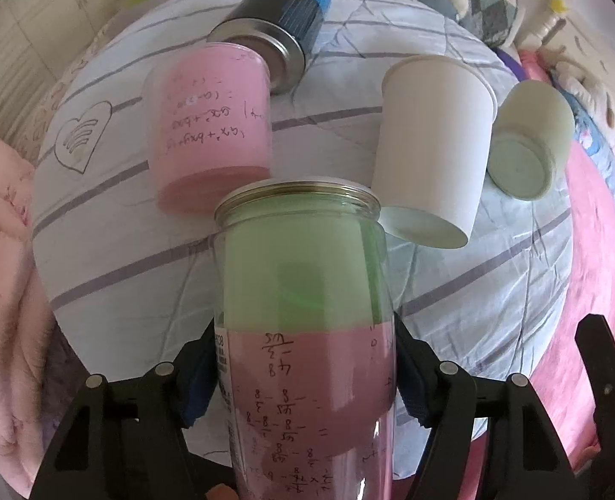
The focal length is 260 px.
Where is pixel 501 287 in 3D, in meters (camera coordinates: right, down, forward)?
(0.131, 0.025, 0.141)

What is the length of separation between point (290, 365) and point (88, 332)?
133mm

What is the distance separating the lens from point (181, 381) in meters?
0.068

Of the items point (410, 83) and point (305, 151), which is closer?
point (410, 83)

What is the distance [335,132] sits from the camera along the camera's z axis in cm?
15.2

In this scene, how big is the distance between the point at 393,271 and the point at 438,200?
0.051m

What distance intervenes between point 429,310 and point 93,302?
0.629 ft

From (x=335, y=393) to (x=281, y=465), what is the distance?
30 millimetres

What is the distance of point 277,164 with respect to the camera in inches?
5.59

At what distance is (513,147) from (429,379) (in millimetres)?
157

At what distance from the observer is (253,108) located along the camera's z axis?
0.319ft

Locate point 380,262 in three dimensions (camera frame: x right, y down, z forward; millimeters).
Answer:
(24, 4, 84)

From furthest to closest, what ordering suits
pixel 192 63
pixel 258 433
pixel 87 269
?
pixel 87 269, pixel 192 63, pixel 258 433

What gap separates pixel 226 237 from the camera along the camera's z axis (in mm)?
85

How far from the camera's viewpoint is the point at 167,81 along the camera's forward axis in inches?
3.39

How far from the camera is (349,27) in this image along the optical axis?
182mm

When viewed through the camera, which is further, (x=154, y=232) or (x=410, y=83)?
(x=154, y=232)

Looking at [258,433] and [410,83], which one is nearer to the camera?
[258,433]

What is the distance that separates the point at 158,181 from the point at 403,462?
19.8 centimetres

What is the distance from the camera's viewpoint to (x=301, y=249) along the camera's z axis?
0.243 ft

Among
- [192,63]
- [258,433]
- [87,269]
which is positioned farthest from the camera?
[87,269]

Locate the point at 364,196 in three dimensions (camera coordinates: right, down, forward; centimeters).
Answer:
(1.8, -1.7, 8.2)

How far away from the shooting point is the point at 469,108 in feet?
0.310
